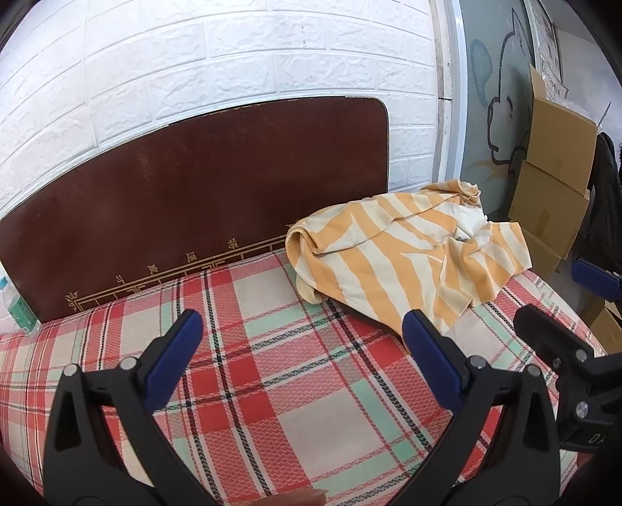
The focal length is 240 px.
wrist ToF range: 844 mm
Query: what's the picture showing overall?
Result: Black gripper arms with blue pads reach over a plaid-covered bed where a crumpled orange and white striped cloth lies near a dark brown headboard.
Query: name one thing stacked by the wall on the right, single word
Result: Boxes
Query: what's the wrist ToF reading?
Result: The wrist ToF range reads 844 mm.
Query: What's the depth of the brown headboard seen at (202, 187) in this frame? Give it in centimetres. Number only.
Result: 34.0
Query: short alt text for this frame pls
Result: Gripper jaws over a bed
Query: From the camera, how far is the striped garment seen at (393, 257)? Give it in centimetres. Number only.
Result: 29.2
